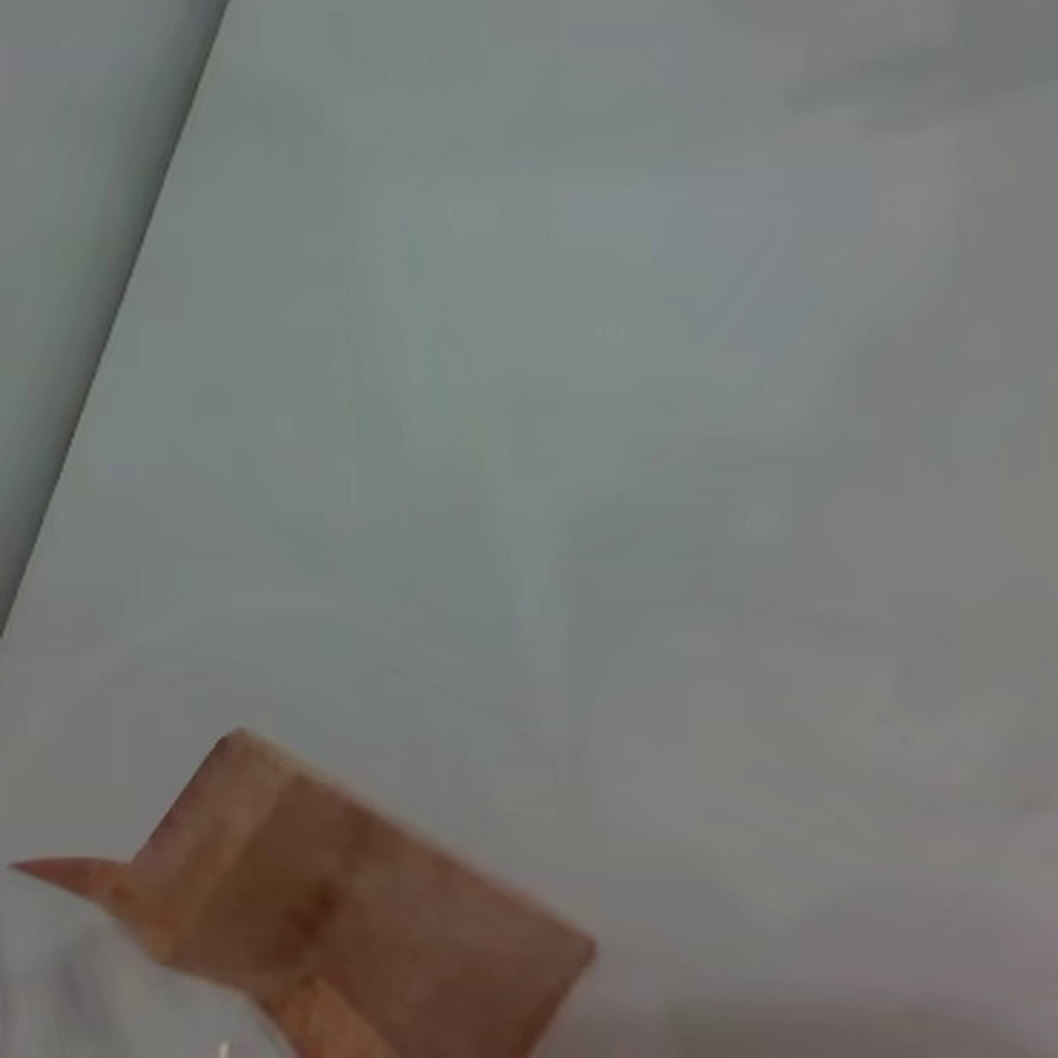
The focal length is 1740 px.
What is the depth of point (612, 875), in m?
0.34
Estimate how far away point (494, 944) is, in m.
0.30
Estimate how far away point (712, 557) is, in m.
0.36
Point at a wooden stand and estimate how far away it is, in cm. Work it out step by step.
Pixel: (282, 893)
Endpoints: (252, 999), (367, 808)
Span in pixels = √((367 - 252)² + (999 - 808)²) = 223 px
Real span ≈ 3.1 cm
Depth = focal length × real span / span in pixels = 1740 × 3.1 / 223 = 24.2 cm
